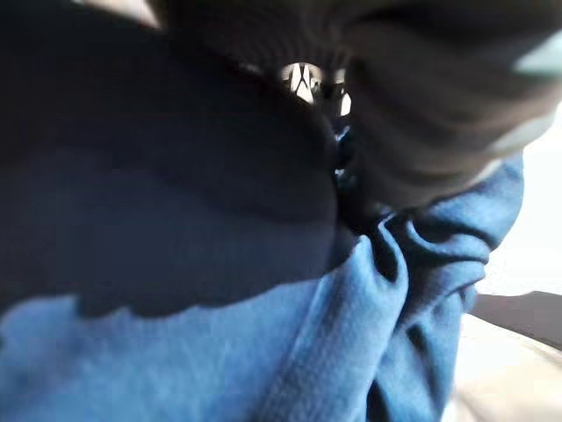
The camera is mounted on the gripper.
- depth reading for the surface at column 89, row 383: 0.076 meters
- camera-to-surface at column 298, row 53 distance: 0.071 meters
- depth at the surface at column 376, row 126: 0.069 meters
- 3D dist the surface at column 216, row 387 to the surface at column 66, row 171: 0.084 meters
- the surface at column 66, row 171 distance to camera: 0.089 meters
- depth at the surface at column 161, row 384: 0.082 meters
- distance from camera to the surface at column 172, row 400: 0.082 meters
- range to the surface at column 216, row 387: 0.086 meters
